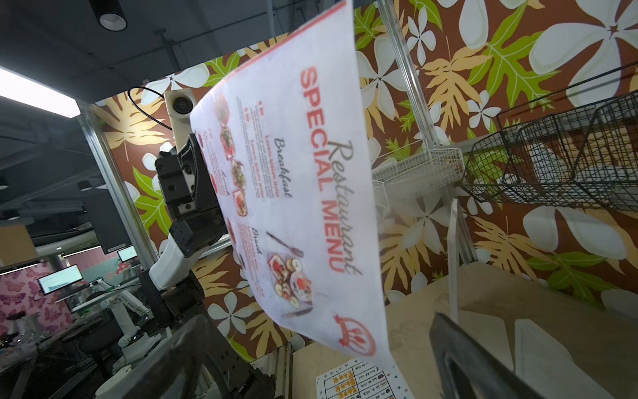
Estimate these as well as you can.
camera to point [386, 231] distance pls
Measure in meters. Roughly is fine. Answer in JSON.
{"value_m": 0.83}

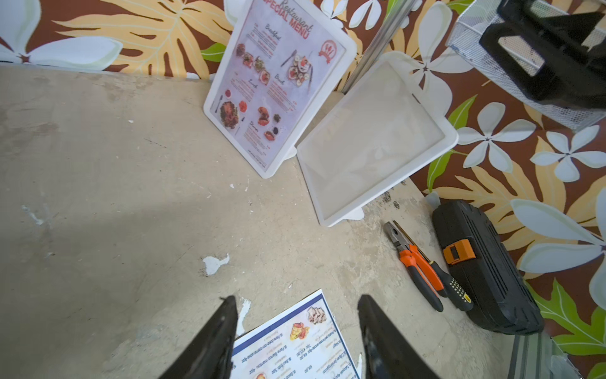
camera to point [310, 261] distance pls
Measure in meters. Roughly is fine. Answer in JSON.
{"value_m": 0.32}

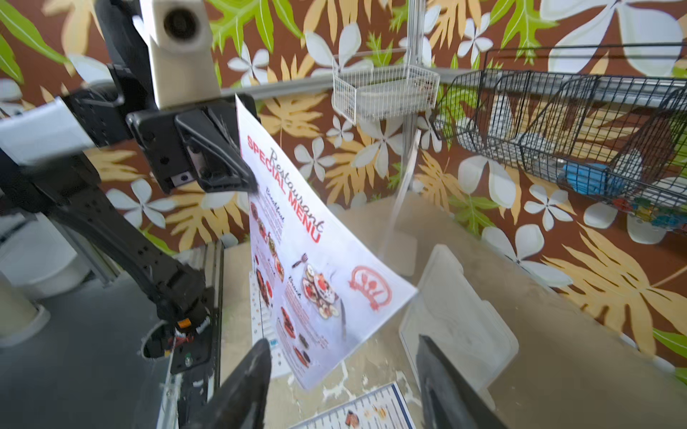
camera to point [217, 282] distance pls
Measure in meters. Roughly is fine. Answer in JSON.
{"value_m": 0.66}

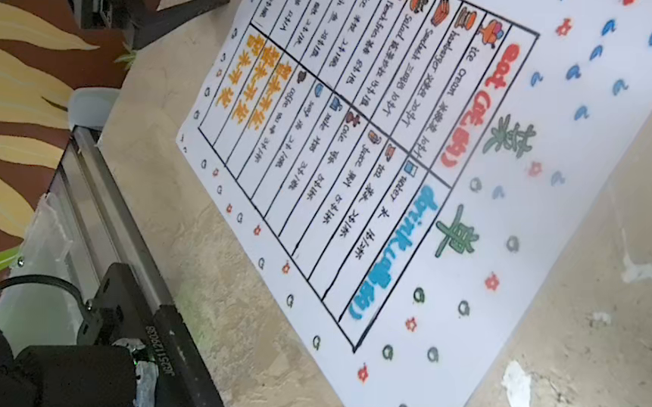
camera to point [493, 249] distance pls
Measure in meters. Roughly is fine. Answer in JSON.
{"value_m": 0.19}

